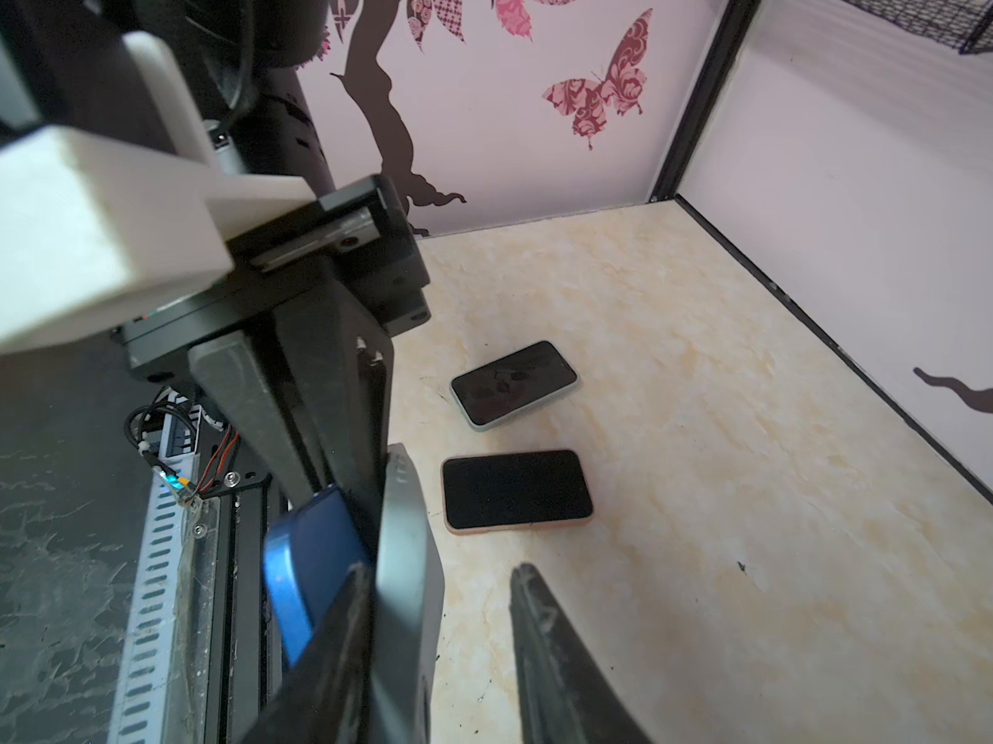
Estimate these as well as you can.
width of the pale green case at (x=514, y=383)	67 millimetres
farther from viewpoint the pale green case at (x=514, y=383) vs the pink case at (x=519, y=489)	the pale green case
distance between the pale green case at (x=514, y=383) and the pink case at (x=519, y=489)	125 millimetres
